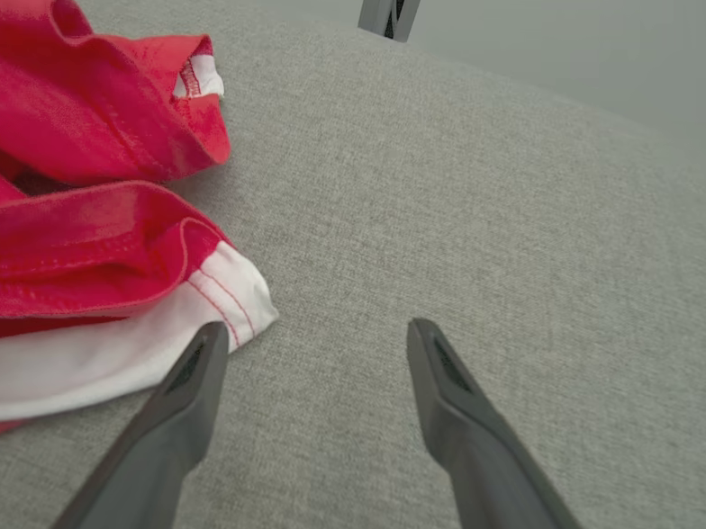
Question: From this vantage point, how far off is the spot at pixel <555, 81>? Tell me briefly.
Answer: Depth: 58.7 cm.

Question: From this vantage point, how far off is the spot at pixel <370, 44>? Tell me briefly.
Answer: Depth: 28.7 cm.

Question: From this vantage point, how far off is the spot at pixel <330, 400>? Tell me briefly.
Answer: Depth: 12.6 cm.

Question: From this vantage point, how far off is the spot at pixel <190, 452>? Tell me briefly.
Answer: Depth: 7.6 cm.

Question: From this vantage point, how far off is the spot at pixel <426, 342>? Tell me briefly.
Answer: Depth: 9.5 cm.

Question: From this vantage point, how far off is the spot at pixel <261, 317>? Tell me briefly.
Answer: Depth: 12.9 cm.

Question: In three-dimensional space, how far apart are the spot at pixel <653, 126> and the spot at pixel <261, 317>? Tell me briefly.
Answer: Approximately 64.7 cm.

